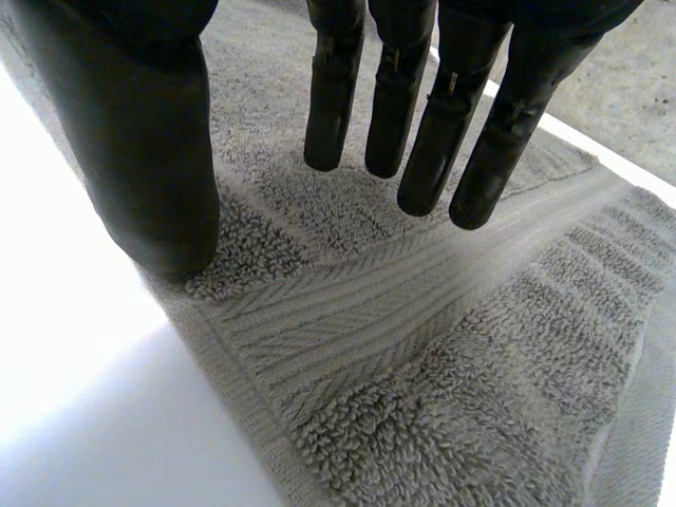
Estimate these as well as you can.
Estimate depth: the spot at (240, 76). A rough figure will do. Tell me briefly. I'd say 22 centimeters.
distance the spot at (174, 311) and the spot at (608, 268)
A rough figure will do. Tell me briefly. About 20 centimeters apart.
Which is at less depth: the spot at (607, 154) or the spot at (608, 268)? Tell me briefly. Should be the spot at (608, 268).
